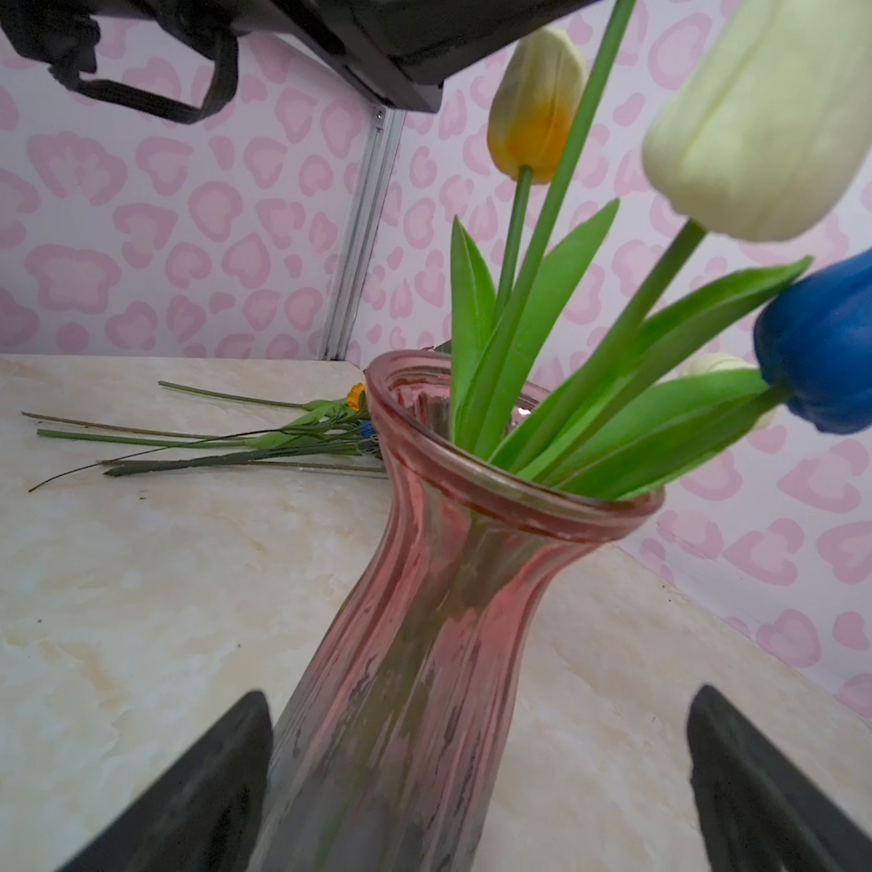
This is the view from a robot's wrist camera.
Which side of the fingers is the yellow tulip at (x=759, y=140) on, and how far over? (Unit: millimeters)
44 millimeters to the right
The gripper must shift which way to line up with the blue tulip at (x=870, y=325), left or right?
right
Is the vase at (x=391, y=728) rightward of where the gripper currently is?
nope
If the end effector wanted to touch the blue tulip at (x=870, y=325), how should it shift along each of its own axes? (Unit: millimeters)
78 millimeters to the right, then 63 millimeters up, then 32 millimeters forward
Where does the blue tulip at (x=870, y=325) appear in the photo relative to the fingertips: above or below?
above
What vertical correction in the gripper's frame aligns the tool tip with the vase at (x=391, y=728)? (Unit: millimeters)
63 millimeters down
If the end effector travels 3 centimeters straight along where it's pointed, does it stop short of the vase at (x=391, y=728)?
yep
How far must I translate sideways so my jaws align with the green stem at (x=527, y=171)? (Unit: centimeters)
2.0 centimeters to the right
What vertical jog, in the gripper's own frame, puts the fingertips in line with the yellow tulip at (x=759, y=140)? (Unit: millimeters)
92 millimeters up
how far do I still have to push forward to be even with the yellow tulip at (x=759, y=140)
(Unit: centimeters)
approx. 2.2 centimeters
